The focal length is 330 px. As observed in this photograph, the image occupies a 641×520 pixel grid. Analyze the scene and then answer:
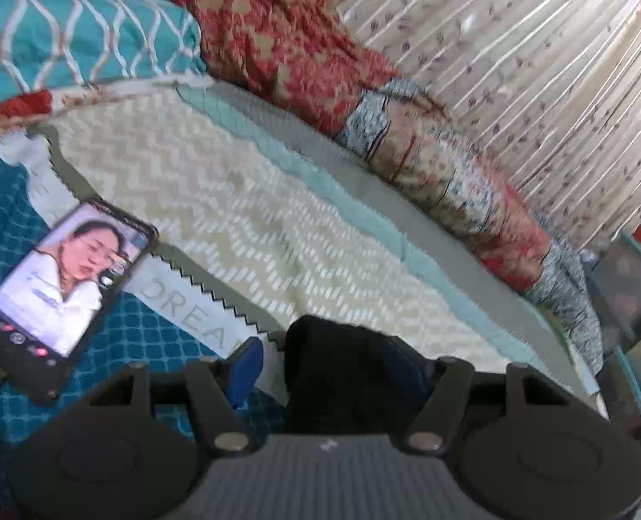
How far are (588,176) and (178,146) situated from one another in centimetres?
157.5

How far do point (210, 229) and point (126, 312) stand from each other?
113 millimetres

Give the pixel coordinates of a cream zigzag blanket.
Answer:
(232, 212)

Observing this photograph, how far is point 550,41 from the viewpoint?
0.855m

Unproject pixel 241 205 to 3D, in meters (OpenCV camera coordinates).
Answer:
(-0.079, -0.054, 0.318)

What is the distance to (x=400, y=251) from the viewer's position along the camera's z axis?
0.484 metres

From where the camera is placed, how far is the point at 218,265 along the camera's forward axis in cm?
24.5

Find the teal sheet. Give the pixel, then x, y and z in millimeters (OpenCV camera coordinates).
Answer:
(144, 339), at (-103, 46, 168)

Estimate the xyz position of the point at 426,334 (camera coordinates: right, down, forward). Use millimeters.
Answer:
(126, 88, 369)

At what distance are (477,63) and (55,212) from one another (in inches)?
53.36

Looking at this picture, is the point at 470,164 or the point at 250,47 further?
the point at 470,164

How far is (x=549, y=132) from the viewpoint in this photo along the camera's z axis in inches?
41.55

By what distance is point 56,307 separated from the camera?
0.144 metres

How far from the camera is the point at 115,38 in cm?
31.1

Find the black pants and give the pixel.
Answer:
[342, 361]

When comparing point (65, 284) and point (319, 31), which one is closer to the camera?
point (65, 284)

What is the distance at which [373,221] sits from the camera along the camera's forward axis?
1.643 ft

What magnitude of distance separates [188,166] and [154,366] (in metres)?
0.229

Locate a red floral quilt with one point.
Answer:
(298,45)

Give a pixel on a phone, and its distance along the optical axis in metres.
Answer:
(65, 286), 0.155 metres

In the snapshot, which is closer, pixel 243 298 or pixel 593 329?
pixel 243 298

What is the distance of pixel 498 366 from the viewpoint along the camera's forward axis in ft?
1.442

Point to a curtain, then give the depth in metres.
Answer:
(540,75), 0.951 metres
